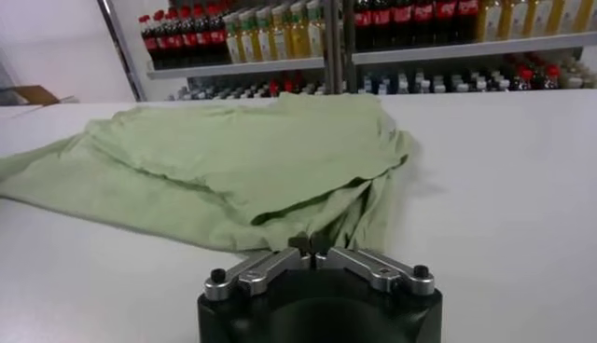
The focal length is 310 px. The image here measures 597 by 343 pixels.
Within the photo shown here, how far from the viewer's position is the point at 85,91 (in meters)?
2.474

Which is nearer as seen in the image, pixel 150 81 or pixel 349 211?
pixel 349 211

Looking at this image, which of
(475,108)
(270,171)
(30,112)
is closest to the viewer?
(270,171)

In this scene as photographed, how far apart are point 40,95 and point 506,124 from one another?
332.3cm

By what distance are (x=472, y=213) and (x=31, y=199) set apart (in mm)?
488

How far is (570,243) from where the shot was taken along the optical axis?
0.225m

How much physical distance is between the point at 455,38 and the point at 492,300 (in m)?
1.163

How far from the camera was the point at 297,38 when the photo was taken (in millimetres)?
1240

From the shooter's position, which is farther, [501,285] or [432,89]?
[432,89]

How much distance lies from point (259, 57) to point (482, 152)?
1.150 meters

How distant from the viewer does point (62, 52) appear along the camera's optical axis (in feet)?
7.641

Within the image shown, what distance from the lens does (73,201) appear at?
35.9 cm

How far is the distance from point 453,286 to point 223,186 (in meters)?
0.231

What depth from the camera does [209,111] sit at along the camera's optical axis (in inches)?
22.27

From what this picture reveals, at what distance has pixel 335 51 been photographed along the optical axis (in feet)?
3.707

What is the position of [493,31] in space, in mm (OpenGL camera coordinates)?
(658, 493, -1050)

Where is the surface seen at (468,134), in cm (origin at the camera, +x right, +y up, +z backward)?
(20.7, 5.0, -38.2)

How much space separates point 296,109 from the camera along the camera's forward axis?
0.523 meters

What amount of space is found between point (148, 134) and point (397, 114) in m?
0.403

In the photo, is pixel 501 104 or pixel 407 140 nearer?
pixel 407 140

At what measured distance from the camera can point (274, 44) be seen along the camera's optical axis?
1270 millimetres

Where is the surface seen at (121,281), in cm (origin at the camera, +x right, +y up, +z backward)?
(-14.5, -8.6, -24.6)

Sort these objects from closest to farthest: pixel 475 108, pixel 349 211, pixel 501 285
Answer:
pixel 501 285
pixel 349 211
pixel 475 108
